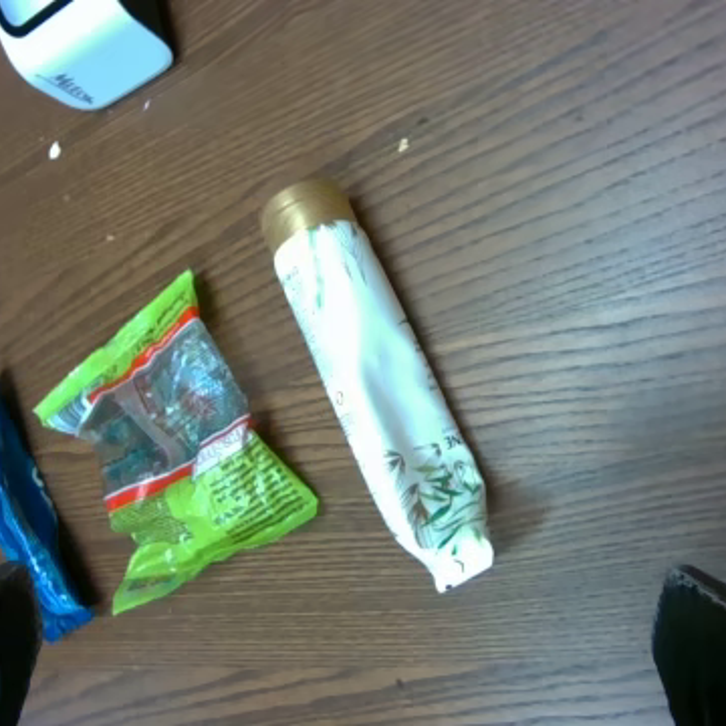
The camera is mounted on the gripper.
(1) Picture this frame reflected across its horizontal center line. On which side of the blue packet seen at (x=15, y=503), right or left, does the white tube seen at (x=410, y=446) land?
Solution: right
(2) Lowering the maximum range of a depth filter until one of the blue packet seen at (x=15, y=503) or the white tube seen at (x=410, y=446) is dropped, which goes first?
Solution: the blue packet
(3) Reading the image from its right edge, does the blue packet seen at (x=15, y=503) come later than the white tube seen at (x=410, y=446)?
Solution: yes
